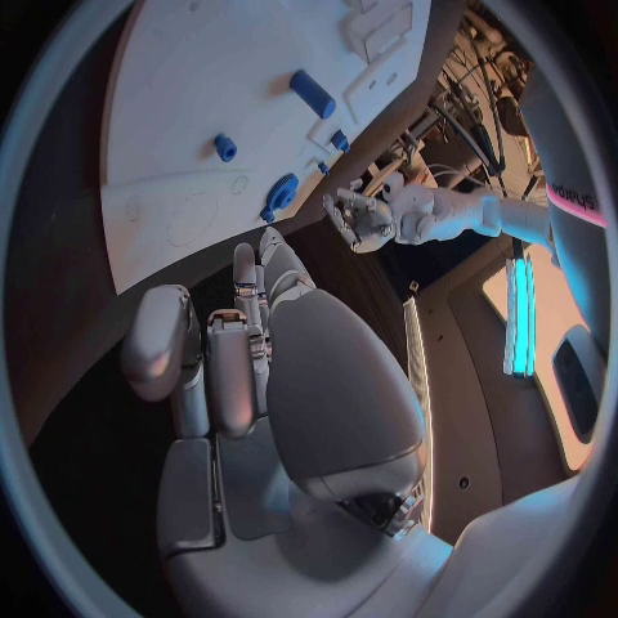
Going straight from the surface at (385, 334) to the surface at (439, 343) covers 3.8 ft.
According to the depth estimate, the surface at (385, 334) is 5.6 ft from the camera.
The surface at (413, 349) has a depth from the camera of 7.4 ft.
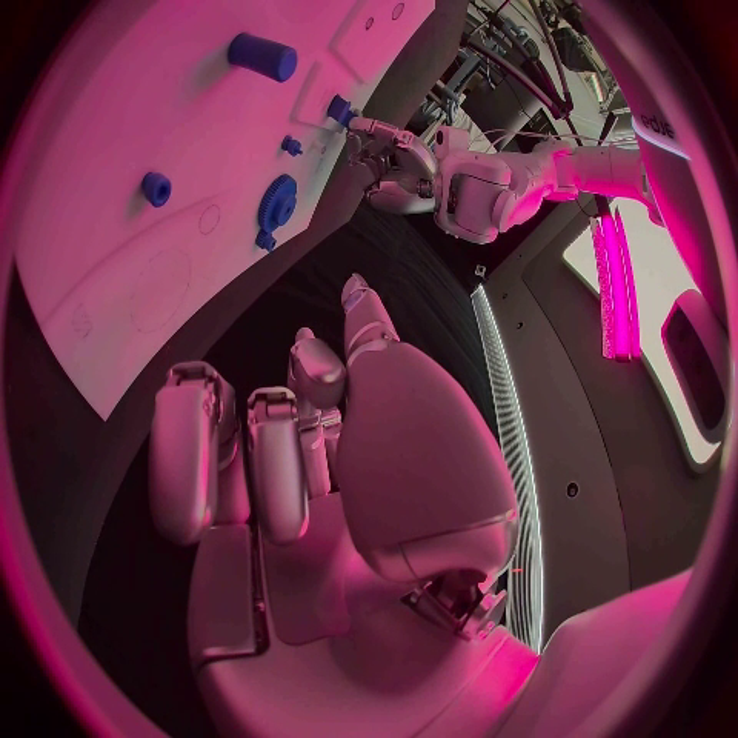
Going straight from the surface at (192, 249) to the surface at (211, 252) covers 0.1 ft.
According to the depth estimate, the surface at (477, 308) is 8.9 ft from the camera.
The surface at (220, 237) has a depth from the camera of 0.5 ft.
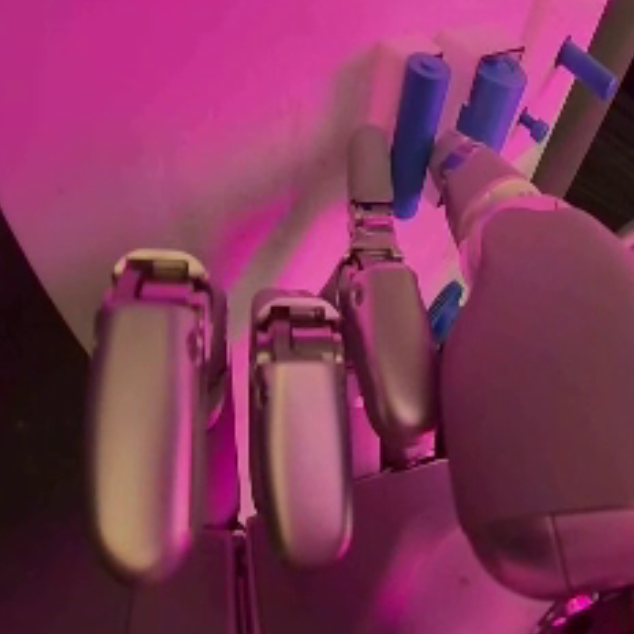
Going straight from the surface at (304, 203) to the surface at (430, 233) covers 0.4 ft.
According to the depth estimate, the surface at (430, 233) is 0.7 ft from the camera.
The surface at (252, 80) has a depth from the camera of 0.3 ft.
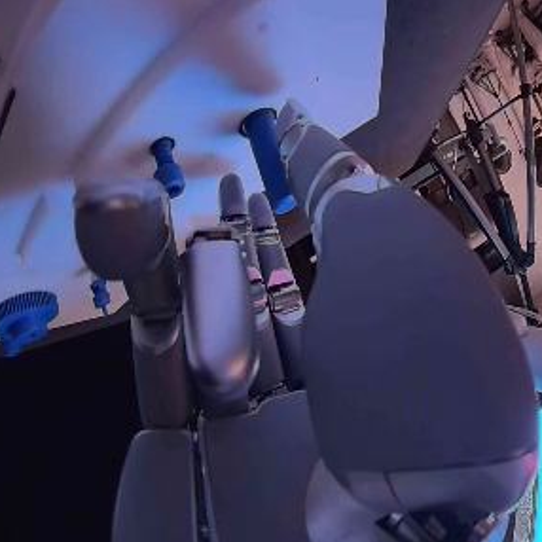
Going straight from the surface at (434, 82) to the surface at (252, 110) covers 0.6 ft.
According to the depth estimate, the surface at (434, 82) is 0.6 ft from the camera.
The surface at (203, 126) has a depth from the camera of 0.4 ft.
